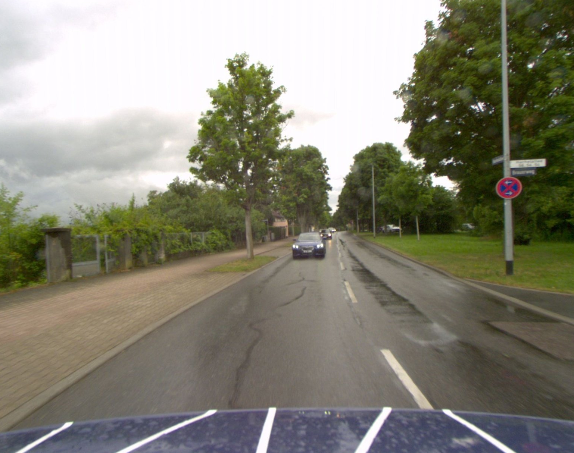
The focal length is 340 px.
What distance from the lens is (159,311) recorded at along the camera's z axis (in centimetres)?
703

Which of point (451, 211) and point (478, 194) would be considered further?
point (451, 211)

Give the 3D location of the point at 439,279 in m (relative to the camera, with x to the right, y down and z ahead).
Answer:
(4.90, 1.71, 11.11)

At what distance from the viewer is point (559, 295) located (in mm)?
7681

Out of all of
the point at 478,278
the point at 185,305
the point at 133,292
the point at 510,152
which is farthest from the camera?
the point at 510,152

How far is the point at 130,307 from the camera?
7330mm

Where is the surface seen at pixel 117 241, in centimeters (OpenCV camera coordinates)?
(-649, 56, 1268)

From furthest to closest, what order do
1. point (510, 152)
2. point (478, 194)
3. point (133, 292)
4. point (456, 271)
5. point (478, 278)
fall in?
1. point (478, 194)
2. point (510, 152)
3. point (456, 271)
4. point (478, 278)
5. point (133, 292)

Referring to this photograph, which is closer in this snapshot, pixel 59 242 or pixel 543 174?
pixel 59 242

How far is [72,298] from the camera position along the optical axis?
26.3 feet

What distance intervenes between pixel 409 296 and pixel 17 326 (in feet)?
27.1

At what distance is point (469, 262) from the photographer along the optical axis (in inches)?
539

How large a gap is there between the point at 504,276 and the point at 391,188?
2606 cm

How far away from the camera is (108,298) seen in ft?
26.7

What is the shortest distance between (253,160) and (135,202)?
5914 mm

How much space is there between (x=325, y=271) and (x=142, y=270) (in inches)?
299

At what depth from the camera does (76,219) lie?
15954 millimetres

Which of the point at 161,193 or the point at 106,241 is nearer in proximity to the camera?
the point at 106,241

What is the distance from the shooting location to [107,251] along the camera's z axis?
38.7 feet

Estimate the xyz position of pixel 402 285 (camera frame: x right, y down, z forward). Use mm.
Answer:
(3429, 1767, 10253)

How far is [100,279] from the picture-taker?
11.4 meters

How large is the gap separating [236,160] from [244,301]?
8.16 m

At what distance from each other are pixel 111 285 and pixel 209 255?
11918 millimetres
